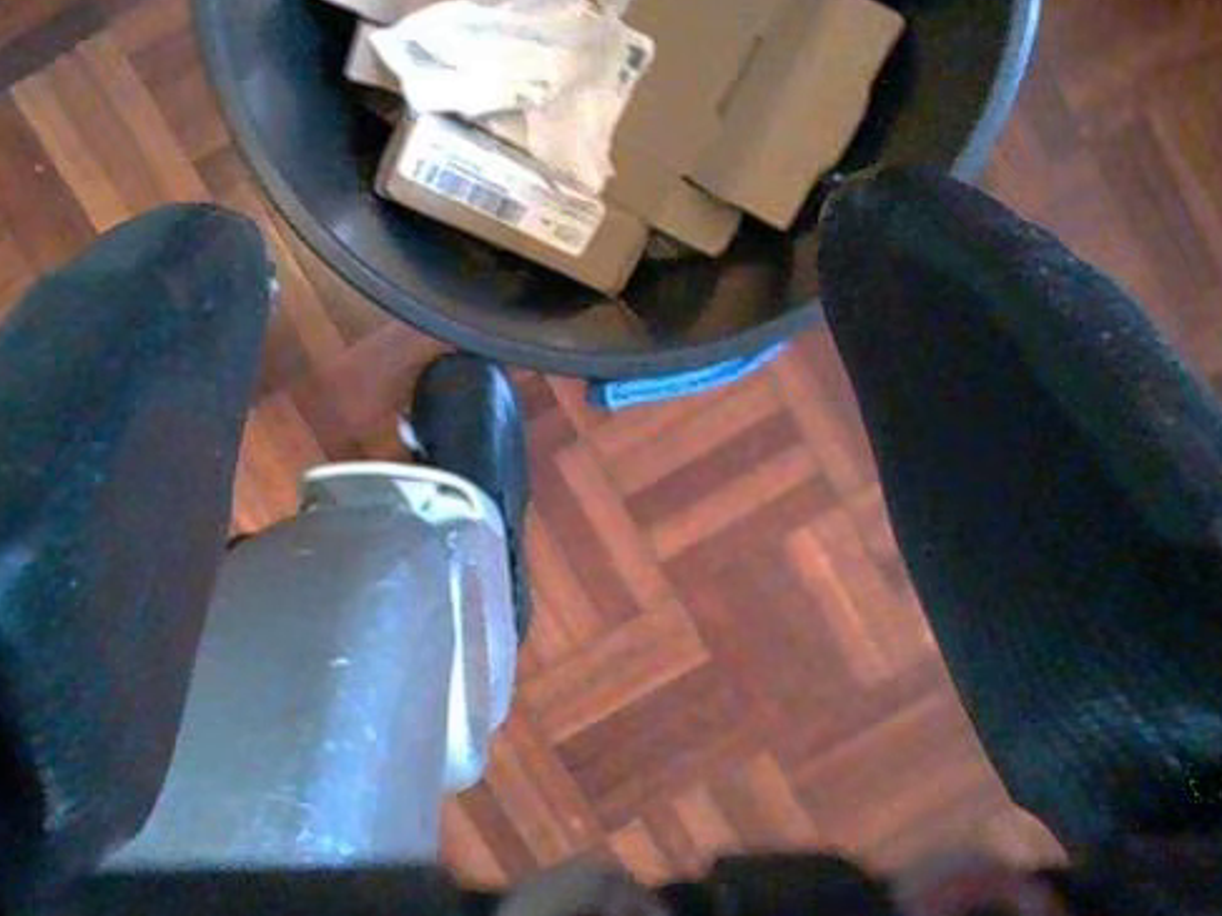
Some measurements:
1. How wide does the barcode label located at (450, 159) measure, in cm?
3cm
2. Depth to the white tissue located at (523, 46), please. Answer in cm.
47cm
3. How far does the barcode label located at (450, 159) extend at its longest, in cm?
10cm
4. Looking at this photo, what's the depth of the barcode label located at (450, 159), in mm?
473mm
